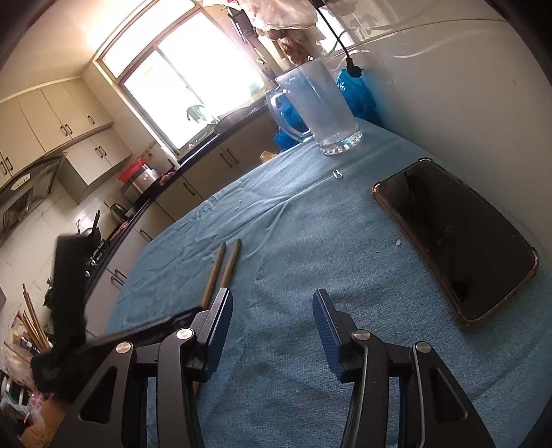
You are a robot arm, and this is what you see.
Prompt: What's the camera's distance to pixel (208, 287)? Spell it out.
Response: Twenty-three centimetres.

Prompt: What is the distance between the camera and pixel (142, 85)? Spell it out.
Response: One hundred forty-nine centimetres.

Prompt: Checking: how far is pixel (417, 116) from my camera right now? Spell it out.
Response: Thirty-two centimetres.

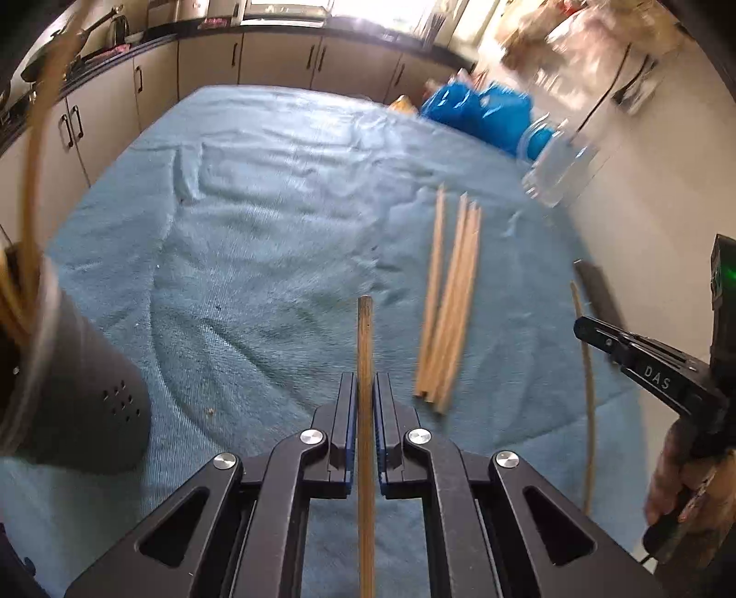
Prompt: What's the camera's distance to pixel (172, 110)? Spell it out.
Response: Twenty-six centimetres.

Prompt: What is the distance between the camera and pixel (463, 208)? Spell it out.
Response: Twenty-nine centimetres.

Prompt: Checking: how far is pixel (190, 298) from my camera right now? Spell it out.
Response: Sixteen centimetres.

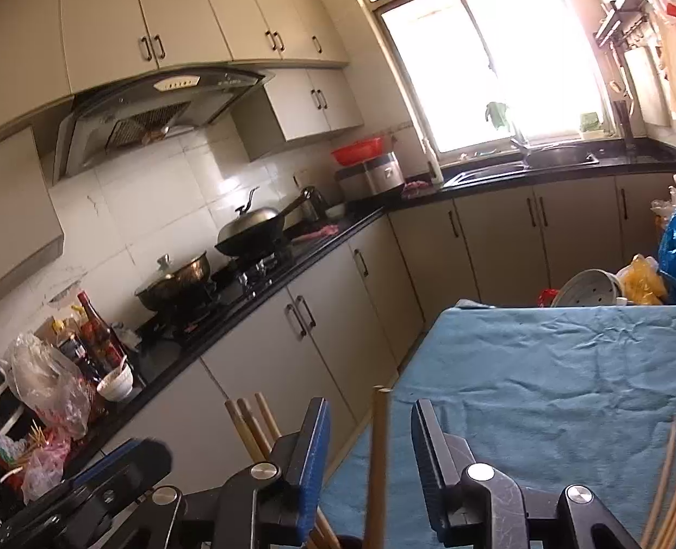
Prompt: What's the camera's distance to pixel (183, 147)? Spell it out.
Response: One hundred forty-two centimetres.

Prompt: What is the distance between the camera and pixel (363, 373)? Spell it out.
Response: One hundred thirty-nine centimetres.

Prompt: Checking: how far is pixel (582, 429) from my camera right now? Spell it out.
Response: Twenty-six centimetres.

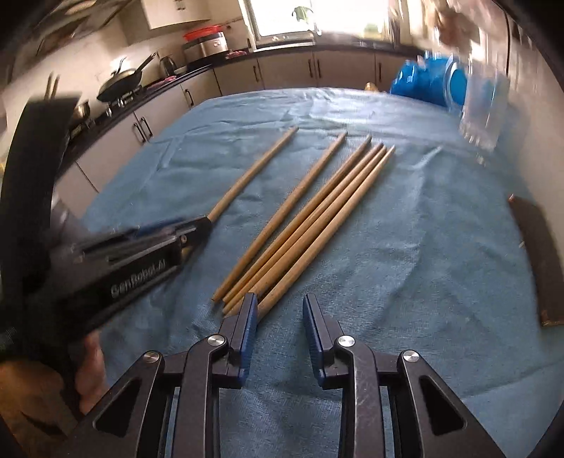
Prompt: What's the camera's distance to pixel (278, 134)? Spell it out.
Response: Twenty-seven centimetres.

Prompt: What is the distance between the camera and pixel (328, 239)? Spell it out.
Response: Sixteen centimetres.

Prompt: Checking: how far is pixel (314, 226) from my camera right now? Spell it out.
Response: Sixteen centimetres.

